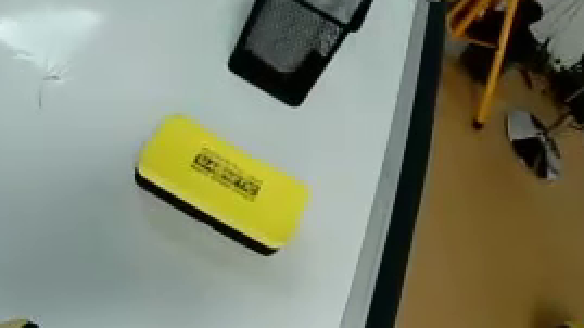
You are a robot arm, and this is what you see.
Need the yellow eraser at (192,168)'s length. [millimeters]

108

